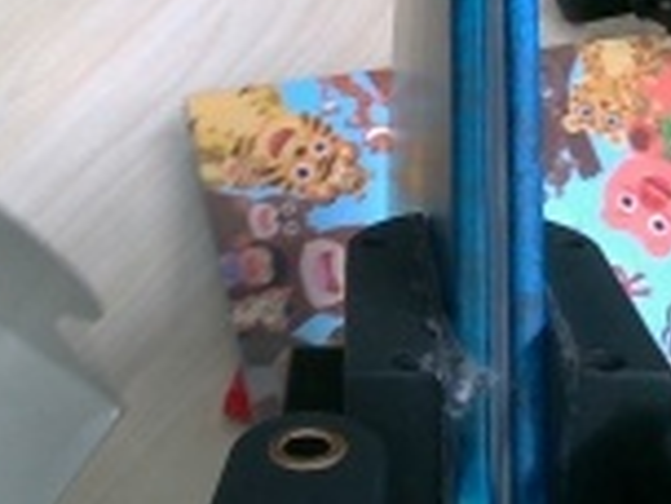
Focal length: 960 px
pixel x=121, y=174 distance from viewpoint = 45 centimeters
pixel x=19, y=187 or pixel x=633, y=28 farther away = pixel x=633, y=28
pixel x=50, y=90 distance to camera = 46 centimeters
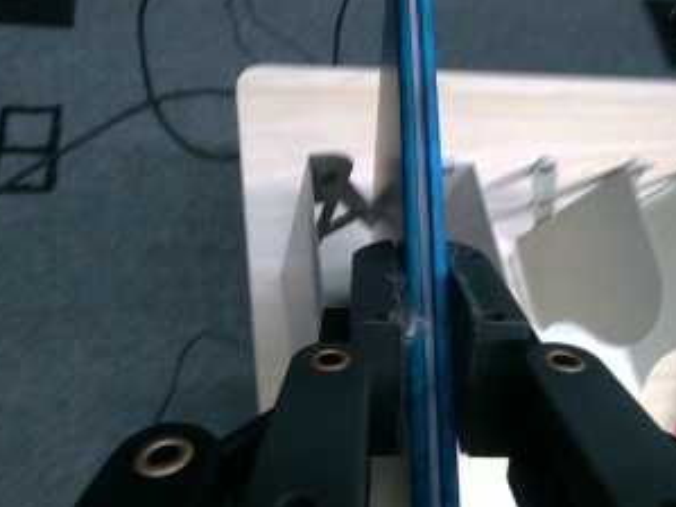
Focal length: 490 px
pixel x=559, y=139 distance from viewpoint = 47 centimeters
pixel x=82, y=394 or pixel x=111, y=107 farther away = pixel x=111, y=107
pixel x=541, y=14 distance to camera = 148 centimeters
